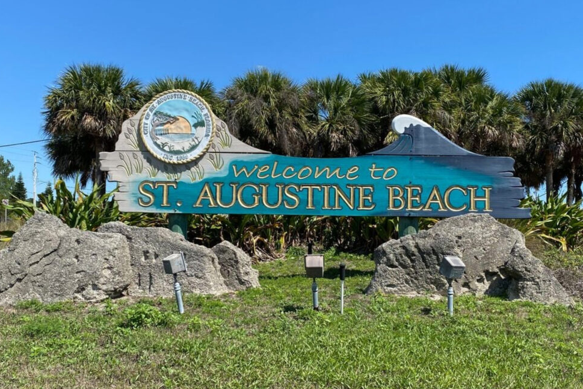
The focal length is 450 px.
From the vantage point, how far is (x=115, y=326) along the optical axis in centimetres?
527

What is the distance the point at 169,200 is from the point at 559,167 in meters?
18.1

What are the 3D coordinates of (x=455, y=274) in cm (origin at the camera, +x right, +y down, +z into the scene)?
(206, 100, 565)

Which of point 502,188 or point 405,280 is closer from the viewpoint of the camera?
point 405,280

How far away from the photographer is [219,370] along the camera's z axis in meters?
3.95

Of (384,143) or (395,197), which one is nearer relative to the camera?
(395,197)

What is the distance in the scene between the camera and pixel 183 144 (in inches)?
366

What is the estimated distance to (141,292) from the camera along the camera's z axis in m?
7.29

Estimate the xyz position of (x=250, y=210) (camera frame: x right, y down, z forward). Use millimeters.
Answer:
(-832, 324, 9209)

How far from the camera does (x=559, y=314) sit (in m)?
6.07

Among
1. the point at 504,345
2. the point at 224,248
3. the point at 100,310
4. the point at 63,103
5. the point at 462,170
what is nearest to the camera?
the point at 504,345

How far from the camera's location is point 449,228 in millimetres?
7617

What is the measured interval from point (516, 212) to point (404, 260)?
315 cm

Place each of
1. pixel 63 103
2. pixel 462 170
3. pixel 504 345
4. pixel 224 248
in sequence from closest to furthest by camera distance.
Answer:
pixel 504 345 < pixel 224 248 < pixel 462 170 < pixel 63 103

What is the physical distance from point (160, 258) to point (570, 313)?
20.0 ft

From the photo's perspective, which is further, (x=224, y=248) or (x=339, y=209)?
(x=339, y=209)

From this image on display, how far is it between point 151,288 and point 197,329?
2.42m

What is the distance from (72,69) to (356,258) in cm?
1150

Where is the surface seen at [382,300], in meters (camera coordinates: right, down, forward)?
(1.36, 1.57, 6.72)

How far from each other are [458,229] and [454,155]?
2.20m

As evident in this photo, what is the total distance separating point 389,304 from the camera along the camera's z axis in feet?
21.1

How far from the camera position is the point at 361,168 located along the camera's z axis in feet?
30.2

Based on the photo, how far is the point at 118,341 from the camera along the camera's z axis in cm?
470
